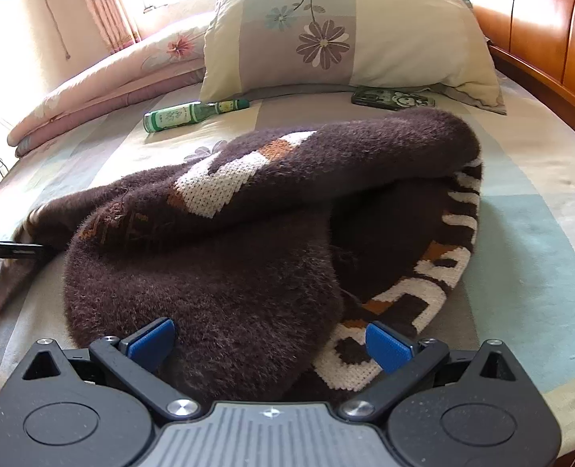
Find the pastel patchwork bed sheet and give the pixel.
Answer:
(530, 266)

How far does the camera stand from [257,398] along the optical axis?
5.39 inches

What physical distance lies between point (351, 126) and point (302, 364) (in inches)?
7.99

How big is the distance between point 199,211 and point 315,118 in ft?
1.155

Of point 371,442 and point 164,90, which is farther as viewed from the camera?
point 164,90

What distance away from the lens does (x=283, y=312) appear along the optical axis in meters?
0.167

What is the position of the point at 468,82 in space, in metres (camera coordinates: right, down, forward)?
(0.369, -0.312, 0.464)

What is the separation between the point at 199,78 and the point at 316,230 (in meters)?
0.770

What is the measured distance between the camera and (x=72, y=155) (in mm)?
649

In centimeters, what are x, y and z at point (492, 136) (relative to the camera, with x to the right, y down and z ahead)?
(34.3, -16.7, 39.2)

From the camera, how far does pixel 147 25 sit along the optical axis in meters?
1.858

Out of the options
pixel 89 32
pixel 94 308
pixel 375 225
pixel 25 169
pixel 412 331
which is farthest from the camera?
pixel 89 32

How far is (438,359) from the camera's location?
0.240 ft

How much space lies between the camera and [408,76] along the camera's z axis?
49.4 centimetres

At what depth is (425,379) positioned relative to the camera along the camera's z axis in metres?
0.068

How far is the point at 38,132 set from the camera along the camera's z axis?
0.871 metres

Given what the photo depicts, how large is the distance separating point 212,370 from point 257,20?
24.79 inches

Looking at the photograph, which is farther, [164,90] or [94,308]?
[164,90]
